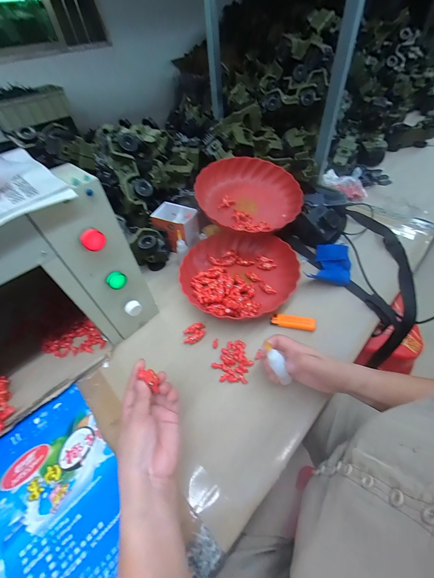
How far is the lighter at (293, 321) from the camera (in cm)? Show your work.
Edges: (270, 318), (316, 325)
Physical size ≈ 8.5 cm
Size in the image = √((316 − 270)² + (325 − 318)²) = 47 px
Focal length ≈ 230 px
Depth = focal length × physical size ÷ size in the image = 230 × 8.5 ÷ 47 = 41.6 cm
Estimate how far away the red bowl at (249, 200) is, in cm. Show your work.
Edges: (195, 195), (303, 195)
Physical size ≈ 26.0 cm
Size in the image = 303 − 195 = 108 px
Depth = focal length × physical size ÷ size in the image = 230 × 26.0 ÷ 108 = 55.4 cm
